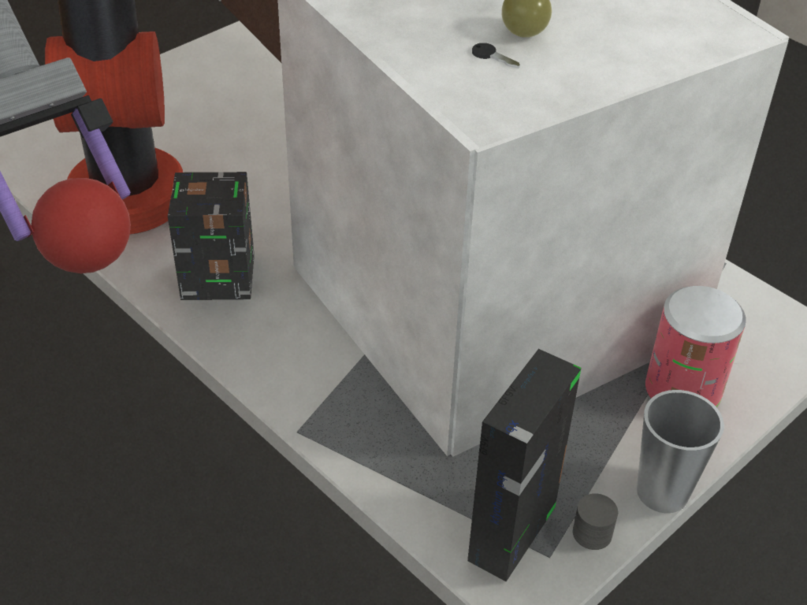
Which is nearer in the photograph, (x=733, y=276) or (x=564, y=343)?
(x=564, y=343)

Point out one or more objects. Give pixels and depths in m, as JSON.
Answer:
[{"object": "key", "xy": [491, 53], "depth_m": 0.905}, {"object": "cup", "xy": [669, 462], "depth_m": 0.953}]

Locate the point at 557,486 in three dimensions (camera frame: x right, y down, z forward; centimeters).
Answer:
(13.3, 15.8, 98.3)

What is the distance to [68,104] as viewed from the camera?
937 mm

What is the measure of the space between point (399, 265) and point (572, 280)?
0.149 m

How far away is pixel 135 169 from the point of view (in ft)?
4.084

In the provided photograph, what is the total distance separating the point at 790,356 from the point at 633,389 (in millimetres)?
174

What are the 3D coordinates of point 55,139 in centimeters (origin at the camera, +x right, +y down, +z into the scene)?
(-42.6, -20.0, 139.7)

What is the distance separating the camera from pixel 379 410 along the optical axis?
109.0 centimetres

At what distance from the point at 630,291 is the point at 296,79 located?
1.182 ft

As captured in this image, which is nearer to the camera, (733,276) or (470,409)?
(470,409)

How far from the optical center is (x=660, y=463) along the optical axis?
3.156 feet

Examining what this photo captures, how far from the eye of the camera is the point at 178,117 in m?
1.435

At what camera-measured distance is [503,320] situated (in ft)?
3.147

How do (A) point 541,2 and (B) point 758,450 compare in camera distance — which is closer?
(A) point 541,2

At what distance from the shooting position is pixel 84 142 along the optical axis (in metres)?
1.230

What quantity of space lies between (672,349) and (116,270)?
58.9cm

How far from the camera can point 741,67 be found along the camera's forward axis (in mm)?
922
